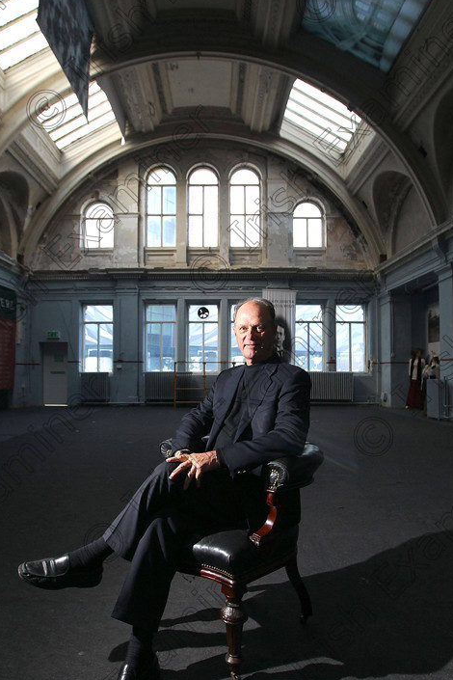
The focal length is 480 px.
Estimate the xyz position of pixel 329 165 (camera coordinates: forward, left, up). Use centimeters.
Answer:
(1790, -374, 636)

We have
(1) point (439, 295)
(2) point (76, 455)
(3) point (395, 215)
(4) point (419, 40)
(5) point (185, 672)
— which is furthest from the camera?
(3) point (395, 215)

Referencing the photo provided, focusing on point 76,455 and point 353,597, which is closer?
point 353,597

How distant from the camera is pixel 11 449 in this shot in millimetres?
7865

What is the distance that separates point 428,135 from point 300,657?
43.0ft

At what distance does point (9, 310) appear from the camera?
54.5 feet

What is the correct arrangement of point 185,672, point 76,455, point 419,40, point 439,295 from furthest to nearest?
1. point 439,295
2. point 419,40
3. point 76,455
4. point 185,672

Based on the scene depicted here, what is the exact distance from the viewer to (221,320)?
18.3m

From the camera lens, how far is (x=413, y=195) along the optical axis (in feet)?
51.1

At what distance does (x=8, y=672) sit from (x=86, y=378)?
16469 millimetres

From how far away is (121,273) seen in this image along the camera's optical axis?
58.8 feet

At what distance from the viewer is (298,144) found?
1794 centimetres

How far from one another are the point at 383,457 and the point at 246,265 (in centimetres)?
1231

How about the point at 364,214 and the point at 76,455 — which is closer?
the point at 76,455

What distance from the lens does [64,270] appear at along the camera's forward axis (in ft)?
59.6

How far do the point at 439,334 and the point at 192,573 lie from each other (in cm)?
1527

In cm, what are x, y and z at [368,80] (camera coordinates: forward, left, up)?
(1278, -368, 671)

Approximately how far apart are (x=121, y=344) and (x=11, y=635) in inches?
632

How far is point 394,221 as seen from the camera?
1694 cm

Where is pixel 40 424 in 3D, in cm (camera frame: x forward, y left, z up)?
(1153, 448, -205)

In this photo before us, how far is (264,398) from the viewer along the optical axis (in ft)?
8.25

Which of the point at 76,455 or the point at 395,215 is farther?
the point at 395,215

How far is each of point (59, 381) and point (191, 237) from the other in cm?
753
